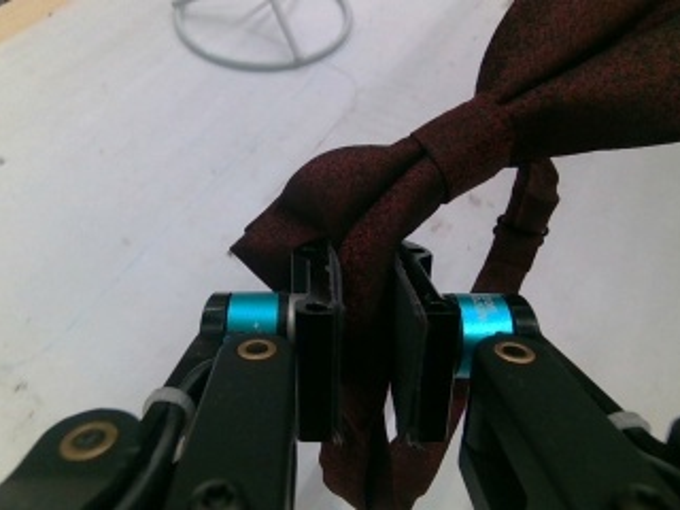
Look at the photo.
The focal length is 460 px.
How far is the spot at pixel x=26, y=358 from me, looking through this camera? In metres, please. About 0.206 metres
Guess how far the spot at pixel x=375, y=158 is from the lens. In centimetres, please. About 9.3 centimetres
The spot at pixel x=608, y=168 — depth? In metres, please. About 0.308 metres
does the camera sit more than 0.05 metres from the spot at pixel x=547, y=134 Yes
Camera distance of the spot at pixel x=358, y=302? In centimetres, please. About 9.2 centimetres
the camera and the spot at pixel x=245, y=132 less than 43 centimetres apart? Yes
